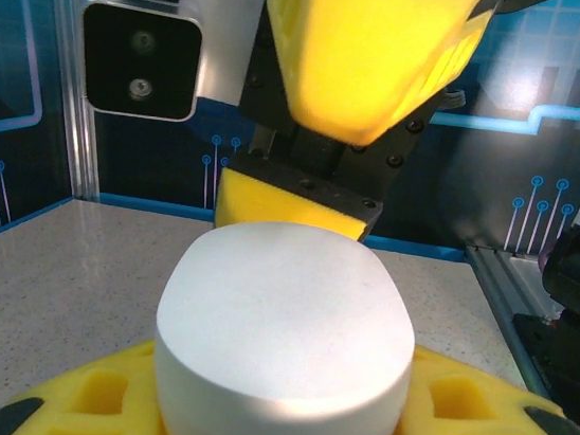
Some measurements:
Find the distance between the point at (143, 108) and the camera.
0.157 meters
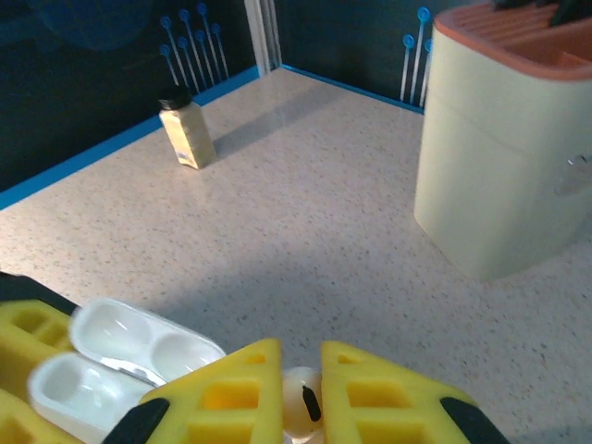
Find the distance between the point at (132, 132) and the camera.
0.632 meters
